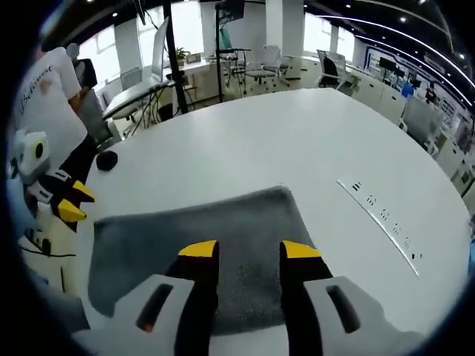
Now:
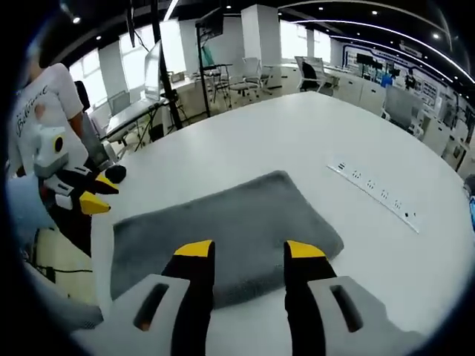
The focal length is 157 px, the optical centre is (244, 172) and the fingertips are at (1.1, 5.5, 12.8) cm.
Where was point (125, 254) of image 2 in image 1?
[106, 256]
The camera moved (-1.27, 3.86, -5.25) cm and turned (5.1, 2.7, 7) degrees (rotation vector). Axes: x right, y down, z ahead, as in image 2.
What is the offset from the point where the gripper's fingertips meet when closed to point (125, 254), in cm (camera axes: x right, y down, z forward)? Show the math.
Match in image 1: (106, 256)
Lens distortion: too large to triangulate
Estimated depth ≈ 17.5 cm
Right of the camera ≈ -19.6 cm
Down from the camera ≈ 13.5 cm
From the fingertips = (right, down, depth) - fingertips = (-19.6, 13.5, 17.5) - (1.1, 5.5, 12.8) = (-20.7, 8.0, 4.7) cm
Would the fingertips close on that exact spot? no
